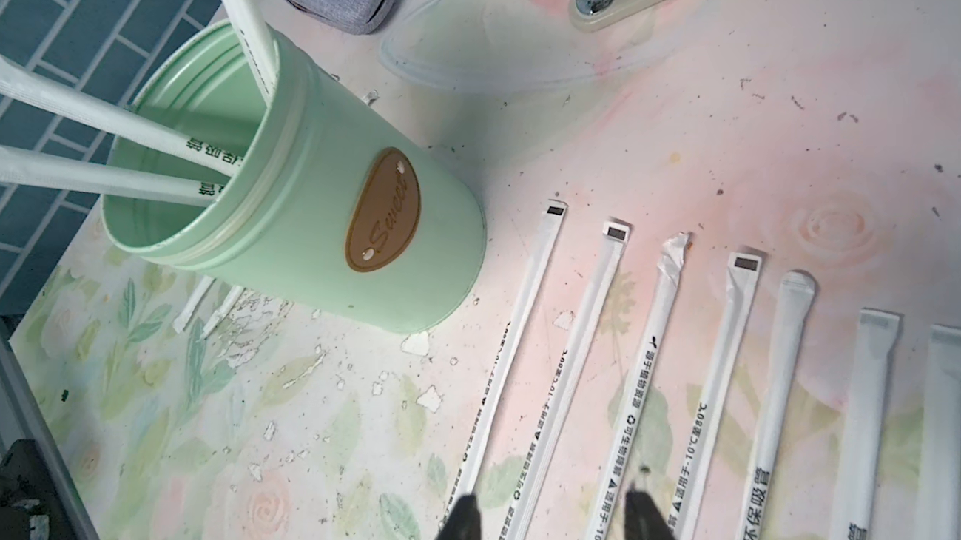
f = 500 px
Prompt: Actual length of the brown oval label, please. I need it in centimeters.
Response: 5.6 cm.

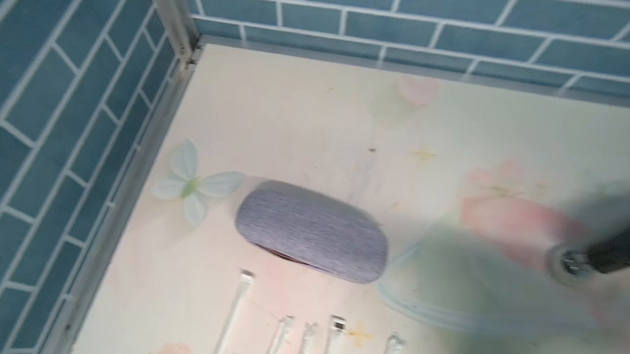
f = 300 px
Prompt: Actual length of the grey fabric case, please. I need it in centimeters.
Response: 15.9 cm.

